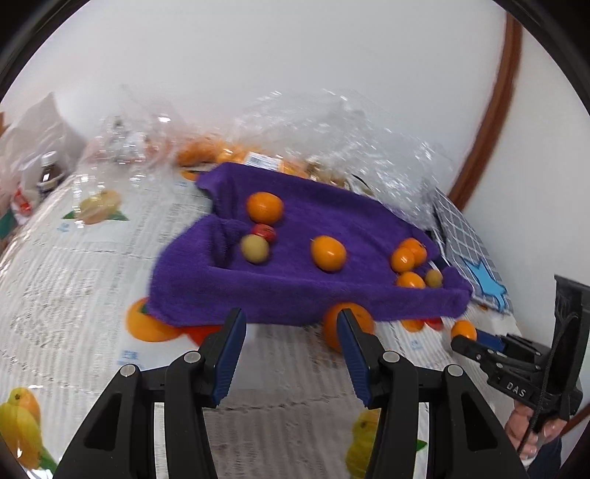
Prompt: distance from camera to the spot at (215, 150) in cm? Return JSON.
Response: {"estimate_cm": 34.6}

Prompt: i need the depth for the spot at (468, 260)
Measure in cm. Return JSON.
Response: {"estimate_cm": 37.7}

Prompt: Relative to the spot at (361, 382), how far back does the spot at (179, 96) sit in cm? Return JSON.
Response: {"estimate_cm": 25.3}

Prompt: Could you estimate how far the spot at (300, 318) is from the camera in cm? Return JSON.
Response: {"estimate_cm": 17.1}

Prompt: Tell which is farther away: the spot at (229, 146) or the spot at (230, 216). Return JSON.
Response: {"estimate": "spot at (229, 146)"}

